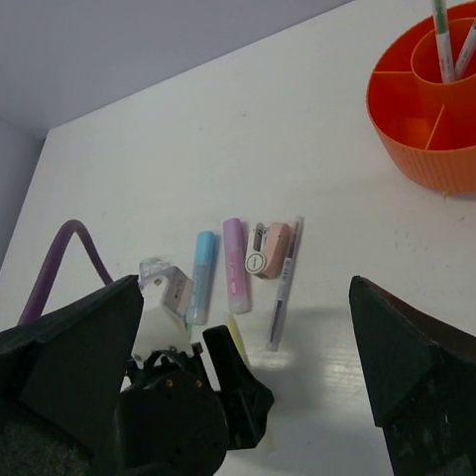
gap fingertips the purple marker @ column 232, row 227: 33.4 centimeters.
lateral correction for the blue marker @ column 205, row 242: 6.4 centimeters left.
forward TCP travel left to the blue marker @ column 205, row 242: 23.0 centimeters.
